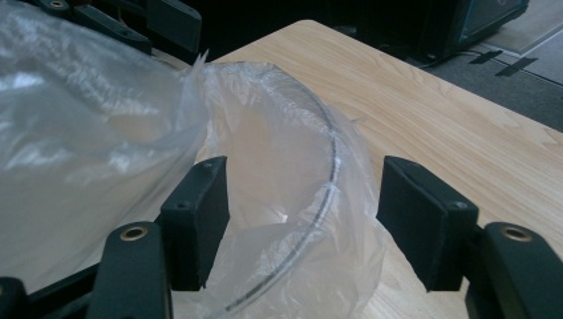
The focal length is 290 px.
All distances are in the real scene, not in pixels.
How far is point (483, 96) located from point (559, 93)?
0.885 feet

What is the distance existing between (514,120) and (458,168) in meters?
0.10

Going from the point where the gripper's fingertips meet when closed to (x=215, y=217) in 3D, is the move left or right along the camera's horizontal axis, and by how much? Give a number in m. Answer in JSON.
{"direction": "left", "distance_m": 0.028}

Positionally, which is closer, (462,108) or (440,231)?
(440,231)

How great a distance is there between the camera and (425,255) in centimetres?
7.6

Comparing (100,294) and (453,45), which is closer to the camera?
(100,294)

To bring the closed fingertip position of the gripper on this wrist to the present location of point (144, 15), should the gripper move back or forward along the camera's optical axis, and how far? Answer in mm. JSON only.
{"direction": "forward", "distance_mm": 72}

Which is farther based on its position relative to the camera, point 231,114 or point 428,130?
point 428,130

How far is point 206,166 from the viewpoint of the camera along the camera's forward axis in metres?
0.09

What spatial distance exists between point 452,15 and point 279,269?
4.705 feet

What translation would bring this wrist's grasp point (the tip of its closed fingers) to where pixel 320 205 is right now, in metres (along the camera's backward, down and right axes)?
(-0.001, 0.012, 0.007)

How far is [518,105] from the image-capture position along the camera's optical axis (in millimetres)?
1152

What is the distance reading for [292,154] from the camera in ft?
0.54

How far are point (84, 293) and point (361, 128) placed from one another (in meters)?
0.33

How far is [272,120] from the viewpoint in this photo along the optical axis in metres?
0.17

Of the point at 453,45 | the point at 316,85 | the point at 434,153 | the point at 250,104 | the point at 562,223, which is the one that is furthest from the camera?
the point at 453,45

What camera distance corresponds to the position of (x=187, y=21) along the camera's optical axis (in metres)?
0.18

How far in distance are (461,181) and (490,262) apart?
0.26m

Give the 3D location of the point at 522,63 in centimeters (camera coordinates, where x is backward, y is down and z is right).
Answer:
(-130.9, -43.9, 110.4)

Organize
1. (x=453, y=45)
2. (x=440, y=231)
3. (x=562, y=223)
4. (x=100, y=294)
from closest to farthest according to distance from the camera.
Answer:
(x=100, y=294), (x=440, y=231), (x=562, y=223), (x=453, y=45)

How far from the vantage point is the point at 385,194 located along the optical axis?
9.7cm

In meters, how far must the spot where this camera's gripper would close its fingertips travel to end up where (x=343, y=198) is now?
0.02

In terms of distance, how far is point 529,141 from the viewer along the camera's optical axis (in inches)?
11.82

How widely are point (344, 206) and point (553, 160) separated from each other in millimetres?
290

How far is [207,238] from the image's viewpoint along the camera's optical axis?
7.7cm

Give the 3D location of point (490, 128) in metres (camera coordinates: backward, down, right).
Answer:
(-0.320, -0.035, 0.234)

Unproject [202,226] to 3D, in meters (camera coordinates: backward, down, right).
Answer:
(-0.073, 0.017, -0.020)
